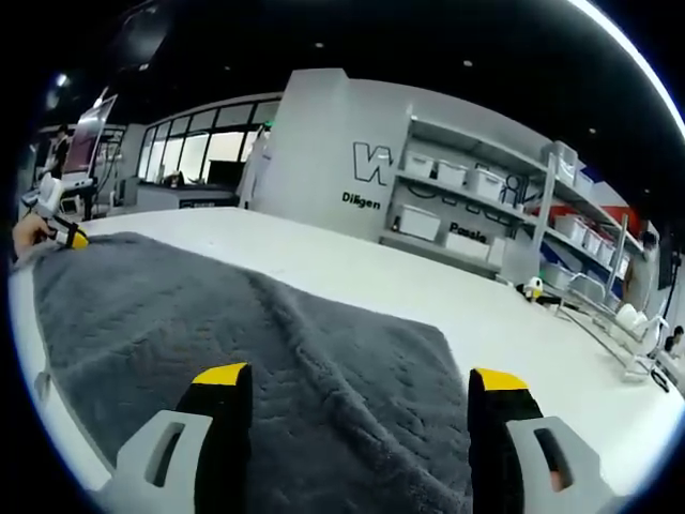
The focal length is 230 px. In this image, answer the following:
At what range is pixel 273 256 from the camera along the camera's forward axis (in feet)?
1.517

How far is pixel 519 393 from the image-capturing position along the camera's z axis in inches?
2.68

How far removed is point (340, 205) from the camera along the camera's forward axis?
2608 millimetres

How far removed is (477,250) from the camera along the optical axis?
199.1 cm

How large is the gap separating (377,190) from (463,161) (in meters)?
1.102

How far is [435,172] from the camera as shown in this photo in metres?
2.008

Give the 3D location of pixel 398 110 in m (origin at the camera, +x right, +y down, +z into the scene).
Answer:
(0.507, -1.886, 2.205)

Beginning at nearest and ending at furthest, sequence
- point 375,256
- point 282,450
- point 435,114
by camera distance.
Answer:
1. point 282,450
2. point 375,256
3. point 435,114

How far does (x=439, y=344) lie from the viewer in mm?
266

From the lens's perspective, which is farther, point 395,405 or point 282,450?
point 395,405

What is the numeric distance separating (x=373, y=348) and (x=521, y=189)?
2890mm

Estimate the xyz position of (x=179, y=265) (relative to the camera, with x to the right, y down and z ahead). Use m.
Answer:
(-0.287, -0.004, 0.282)

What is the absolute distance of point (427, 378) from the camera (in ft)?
0.659

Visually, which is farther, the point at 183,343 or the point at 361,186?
the point at 361,186

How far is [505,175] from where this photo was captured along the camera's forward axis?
2107mm

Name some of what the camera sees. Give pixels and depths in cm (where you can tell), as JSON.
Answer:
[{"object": "wire rack", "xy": [607, 313]}, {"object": "towel", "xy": [268, 352], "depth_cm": 18.6}]

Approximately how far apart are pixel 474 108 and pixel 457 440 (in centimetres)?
314.2

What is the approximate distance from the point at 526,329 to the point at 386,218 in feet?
7.204
